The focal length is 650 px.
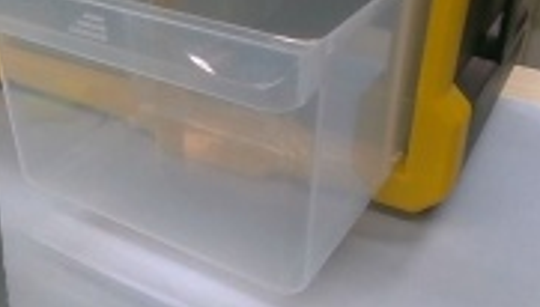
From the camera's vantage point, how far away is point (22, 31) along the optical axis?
0.590 feet

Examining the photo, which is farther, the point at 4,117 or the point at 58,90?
the point at 4,117

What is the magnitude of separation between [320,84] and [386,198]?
0.360ft

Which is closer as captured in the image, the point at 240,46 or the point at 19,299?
the point at 240,46

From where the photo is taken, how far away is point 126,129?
0.189m

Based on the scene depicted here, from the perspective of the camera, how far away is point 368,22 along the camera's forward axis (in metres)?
0.169

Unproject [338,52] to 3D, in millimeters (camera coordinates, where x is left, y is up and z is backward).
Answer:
(-16, 24, -156)

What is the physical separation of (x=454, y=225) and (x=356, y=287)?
5.7 centimetres

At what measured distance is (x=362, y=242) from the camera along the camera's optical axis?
244 mm

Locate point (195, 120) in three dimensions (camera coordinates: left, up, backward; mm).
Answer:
(20, 9, -175)

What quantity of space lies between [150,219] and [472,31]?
13.2cm

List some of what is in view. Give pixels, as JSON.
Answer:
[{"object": "clear drawer", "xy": [192, 114]}]

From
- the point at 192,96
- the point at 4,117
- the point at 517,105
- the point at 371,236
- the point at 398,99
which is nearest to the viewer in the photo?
the point at 192,96

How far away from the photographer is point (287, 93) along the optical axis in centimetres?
14.1

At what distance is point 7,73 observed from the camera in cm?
20.5

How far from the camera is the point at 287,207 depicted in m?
0.175

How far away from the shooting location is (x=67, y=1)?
6.58 inches

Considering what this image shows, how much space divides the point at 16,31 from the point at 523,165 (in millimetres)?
222
